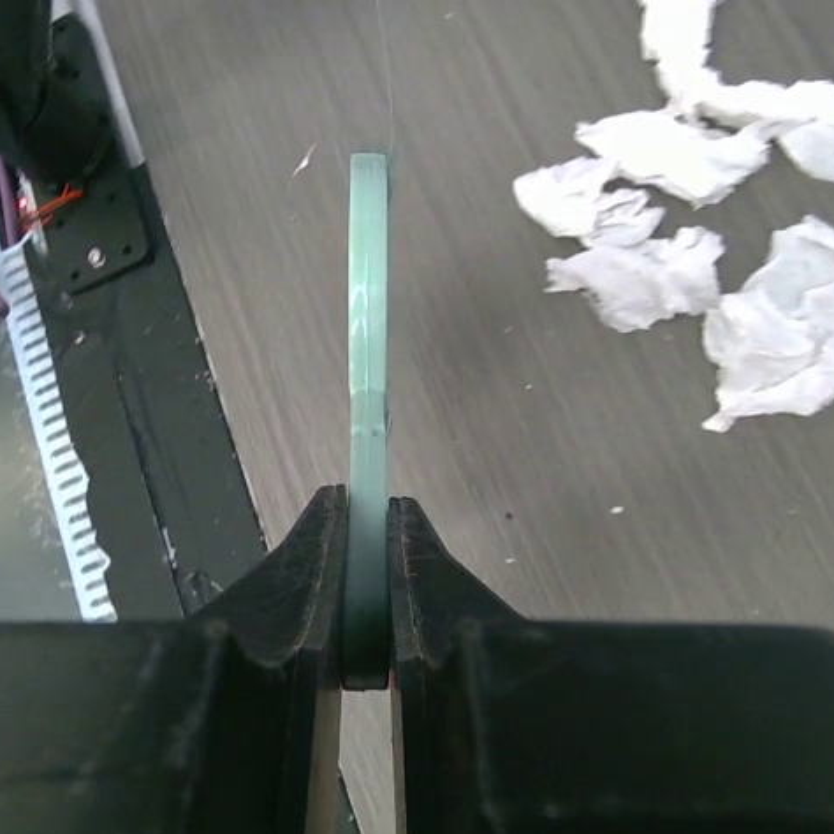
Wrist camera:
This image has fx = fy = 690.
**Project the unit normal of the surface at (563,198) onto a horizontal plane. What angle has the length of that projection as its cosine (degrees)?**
79°

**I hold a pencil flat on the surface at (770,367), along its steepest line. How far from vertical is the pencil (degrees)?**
52°

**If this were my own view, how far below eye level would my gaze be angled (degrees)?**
77°

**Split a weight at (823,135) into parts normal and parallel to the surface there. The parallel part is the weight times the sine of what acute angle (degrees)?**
26°

